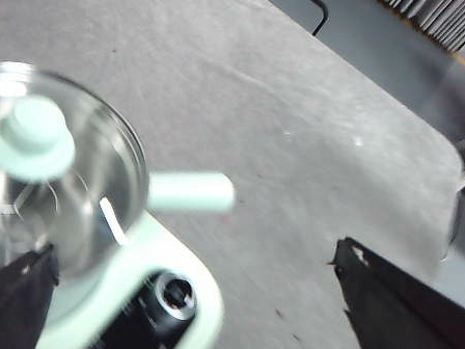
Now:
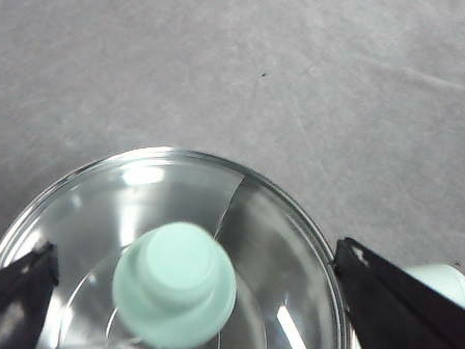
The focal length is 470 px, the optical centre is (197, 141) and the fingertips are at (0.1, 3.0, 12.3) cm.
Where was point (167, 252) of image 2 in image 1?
[31, 114]
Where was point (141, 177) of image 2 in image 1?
[9, 90]
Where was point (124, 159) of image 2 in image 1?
out of view
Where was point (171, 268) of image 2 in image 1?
[33, 123]
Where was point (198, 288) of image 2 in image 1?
[50, 137]
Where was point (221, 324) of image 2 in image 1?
[62, 171]
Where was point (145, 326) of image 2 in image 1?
[10, 163]
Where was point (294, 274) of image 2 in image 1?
[119, 174]
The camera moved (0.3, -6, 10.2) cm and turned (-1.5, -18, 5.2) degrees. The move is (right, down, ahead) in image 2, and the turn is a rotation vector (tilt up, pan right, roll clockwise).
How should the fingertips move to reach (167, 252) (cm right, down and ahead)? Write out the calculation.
Same point in image 1: (31, 114)
Lens distortion: small
Corrected for the turn = (31, 114) rotated by (1.5, 18, -5.2) degrees = (183, 111)
Disparity in y = 111 - 252 = -141 px
Pixels from centre = 111 - 141 = -30 px
Depth = (focal length * move down - pixels from centre * move ahead) / disparity = (470 * (-6) - (-30) * 10.2) / (-141) = (-2820 - (-306)) / (-141) = -2514 / (-141) = 17.8 cm
Right of the camera = (x - centre x) * depth / focal length = (167 - 197) * 17.8 / 470 = -1.1 cm
Down from the camera = (y - centre y) * depth / focal length = (252 - 141) * 17.8 / 470 = 4.2 cm
Offset = (right, down, depth) - fingertips = (-1.1, 4.2, 17.8) - (0.1, 3.0, 12.3) = (-1.2, 1.2, 5.5) cm
Between the fingers? no
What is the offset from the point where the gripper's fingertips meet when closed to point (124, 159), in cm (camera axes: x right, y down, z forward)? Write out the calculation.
Same point in image 1: out of view, so can't triangulate
Depth: about 24.2 cm
Right of the camera = (x - centre x) * depth / focal length = (124 - 197) * 24.2 / 470 = -3.8 cm
Down from the camera = (y - centre y) * depth / focal length = (159 - 141) * 24.2 / 470 = 0.9 cm
Offset = (right, down, depth) - fingertips = (-3.8, 0.9, 24.2) - (0.1, 3.0, 12.3) = (-3.9, -2.1, 11.9) cm
Between the fingers? no
